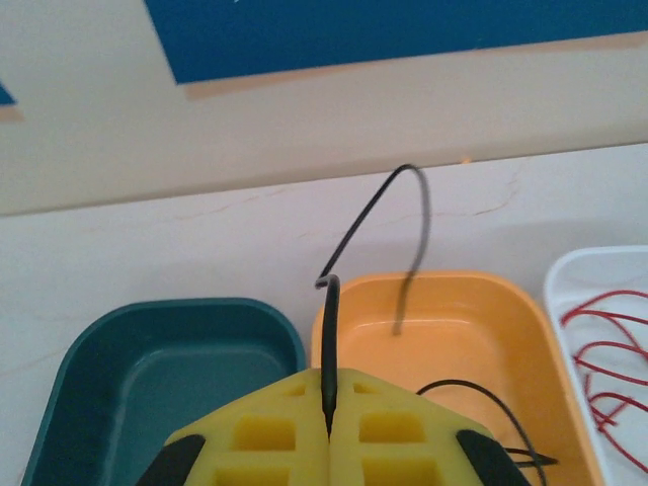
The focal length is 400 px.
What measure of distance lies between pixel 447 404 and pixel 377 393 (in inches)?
10.17

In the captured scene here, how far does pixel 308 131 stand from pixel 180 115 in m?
0.114

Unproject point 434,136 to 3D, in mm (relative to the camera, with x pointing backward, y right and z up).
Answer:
(-408, 113, 109)

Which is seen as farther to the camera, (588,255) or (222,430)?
(588,255)

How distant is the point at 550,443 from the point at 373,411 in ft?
0.853

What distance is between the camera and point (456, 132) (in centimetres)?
40.7

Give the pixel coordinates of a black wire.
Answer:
(330, 334)

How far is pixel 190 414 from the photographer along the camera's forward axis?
0.304 metres

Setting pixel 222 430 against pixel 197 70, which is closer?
pixel 222 430

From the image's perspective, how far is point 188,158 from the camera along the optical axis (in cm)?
38.3

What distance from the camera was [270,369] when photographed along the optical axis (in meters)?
0.320

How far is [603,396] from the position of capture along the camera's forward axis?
302mm

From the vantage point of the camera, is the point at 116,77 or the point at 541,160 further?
the point at 541,160

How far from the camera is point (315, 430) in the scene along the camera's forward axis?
0.212ft

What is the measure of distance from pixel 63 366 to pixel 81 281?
12.5 centimetres

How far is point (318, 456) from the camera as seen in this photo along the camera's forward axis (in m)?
0.058

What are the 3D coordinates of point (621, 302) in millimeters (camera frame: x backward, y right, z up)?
(-338, 254, -51)

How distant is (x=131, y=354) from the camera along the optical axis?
31.0cm
